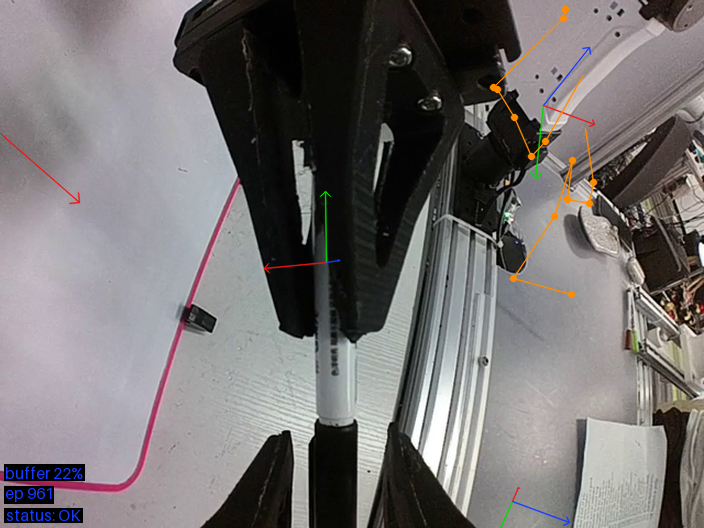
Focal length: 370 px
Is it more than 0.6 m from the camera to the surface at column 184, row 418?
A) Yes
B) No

B

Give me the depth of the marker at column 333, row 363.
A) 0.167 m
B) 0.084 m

B

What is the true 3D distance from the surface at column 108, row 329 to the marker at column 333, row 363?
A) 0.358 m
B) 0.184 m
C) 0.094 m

B

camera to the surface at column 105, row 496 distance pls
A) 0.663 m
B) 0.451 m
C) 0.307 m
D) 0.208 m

D

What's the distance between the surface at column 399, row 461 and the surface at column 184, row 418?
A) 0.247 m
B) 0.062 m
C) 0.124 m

A

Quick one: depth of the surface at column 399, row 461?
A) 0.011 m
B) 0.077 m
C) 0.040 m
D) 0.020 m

B

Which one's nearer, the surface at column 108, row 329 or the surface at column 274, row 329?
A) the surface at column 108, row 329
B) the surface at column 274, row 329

A

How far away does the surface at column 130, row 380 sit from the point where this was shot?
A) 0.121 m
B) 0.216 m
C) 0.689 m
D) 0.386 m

B

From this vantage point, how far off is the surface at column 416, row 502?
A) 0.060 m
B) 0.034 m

A

